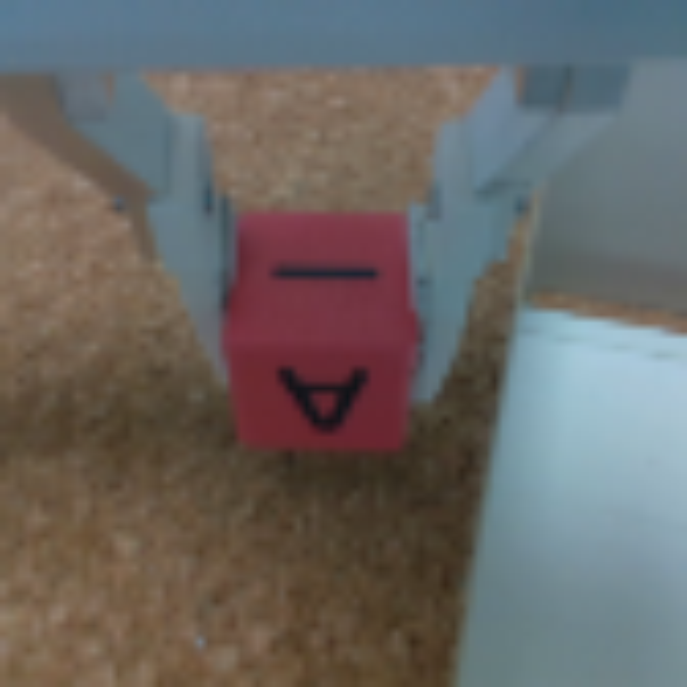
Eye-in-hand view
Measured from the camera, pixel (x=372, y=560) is 186 mm away.
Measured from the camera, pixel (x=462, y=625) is 179 mm away.
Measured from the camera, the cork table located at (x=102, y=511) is 193 mm away.
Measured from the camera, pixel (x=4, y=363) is 217 mm away.
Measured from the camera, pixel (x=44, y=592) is 182 mm away.
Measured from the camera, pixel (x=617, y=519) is 324 mm away.
